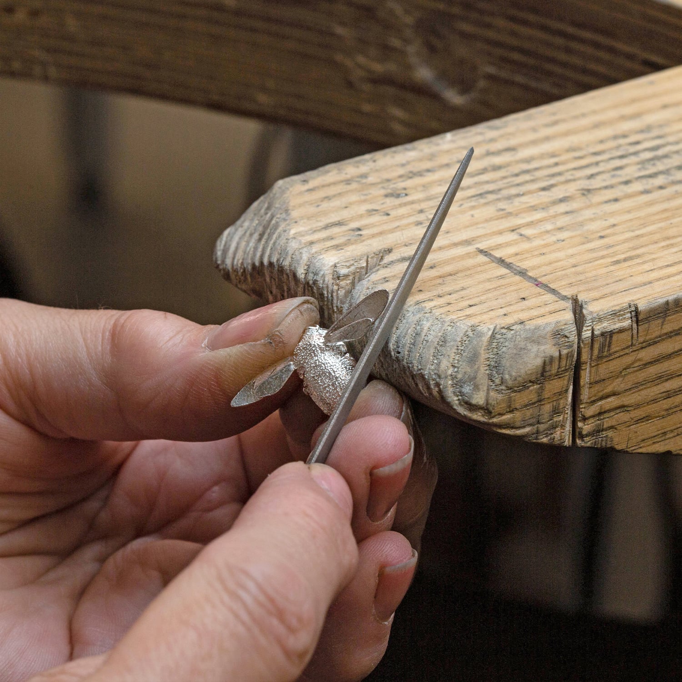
<question>Roughly how long would you say the silver bumblebee pendant is?</question>
<answer>~31 mm.</answer>
